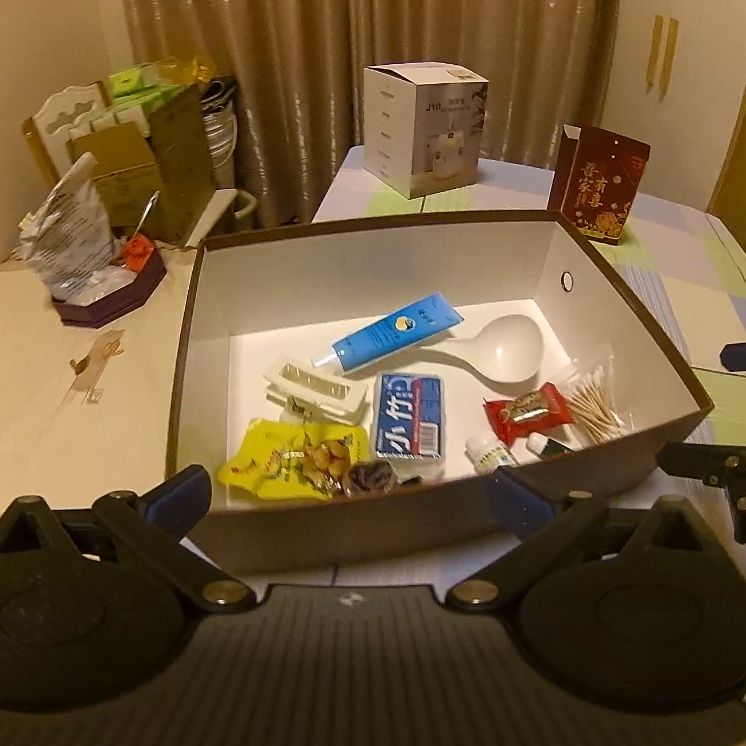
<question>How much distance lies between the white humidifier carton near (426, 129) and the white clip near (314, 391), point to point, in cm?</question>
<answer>They're about 39.7 cm apart.</answer>
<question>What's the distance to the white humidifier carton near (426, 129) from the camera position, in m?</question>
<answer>Roughly 0.513 m from the viewpoint.</answer>
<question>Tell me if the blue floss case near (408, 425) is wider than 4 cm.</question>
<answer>yes</answer>
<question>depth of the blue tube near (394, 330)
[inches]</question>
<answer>Roughly 14.8 in.</answer>
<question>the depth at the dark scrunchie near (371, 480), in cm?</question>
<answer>Roughly 28.4 cm.</answer>
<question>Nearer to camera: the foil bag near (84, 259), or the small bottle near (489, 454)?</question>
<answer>The small bottle sits closer.</answer>
